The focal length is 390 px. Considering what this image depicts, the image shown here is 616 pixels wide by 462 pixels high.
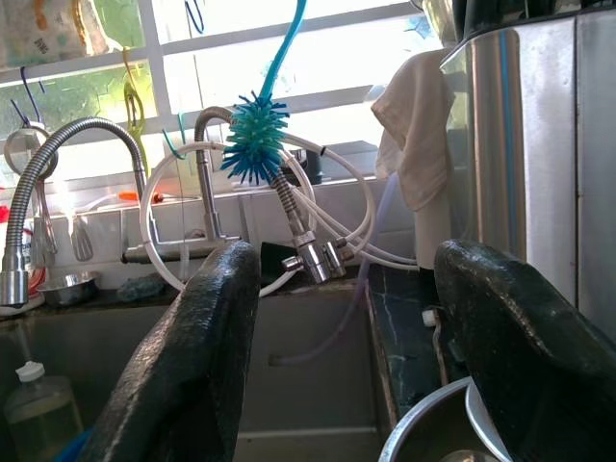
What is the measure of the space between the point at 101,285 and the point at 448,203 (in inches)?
21.23

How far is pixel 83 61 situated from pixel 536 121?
62.4 cm

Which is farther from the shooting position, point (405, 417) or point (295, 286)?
point (295, 286)

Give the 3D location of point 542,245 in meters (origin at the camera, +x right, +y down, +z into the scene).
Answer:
(0.155, 0.013, 0.251)

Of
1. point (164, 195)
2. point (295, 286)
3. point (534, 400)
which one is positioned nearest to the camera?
point (534, 400)

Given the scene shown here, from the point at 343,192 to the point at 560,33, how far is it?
1.174 feet

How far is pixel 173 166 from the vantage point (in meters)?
0.549

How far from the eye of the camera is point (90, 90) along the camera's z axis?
59.0 cm

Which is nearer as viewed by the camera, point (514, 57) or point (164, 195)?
point (514, 57)

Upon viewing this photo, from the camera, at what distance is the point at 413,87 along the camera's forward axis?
397 millimetres

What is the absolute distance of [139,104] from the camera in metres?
0.577

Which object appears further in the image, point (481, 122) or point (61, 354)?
point (61, 354)

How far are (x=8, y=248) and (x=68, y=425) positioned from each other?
32.1 centimetres

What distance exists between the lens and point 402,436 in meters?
0.198

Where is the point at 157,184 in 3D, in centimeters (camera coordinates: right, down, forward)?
(-22.2, -6.3, 56.2)

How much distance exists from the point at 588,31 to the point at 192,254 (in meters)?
0.475

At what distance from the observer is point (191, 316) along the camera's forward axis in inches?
2.51

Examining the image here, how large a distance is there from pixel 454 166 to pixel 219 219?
13.43 inches

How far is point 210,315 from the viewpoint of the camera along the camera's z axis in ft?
0.210

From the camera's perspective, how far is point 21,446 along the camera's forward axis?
0.526 metres

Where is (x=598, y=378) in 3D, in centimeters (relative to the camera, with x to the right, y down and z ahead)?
(4.1, 2.1, 5.3)

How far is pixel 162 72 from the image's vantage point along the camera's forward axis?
1.868 ft

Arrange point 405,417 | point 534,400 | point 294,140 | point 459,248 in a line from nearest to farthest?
point 534,400 < point 459,248 < point 405,417 < point 294,140
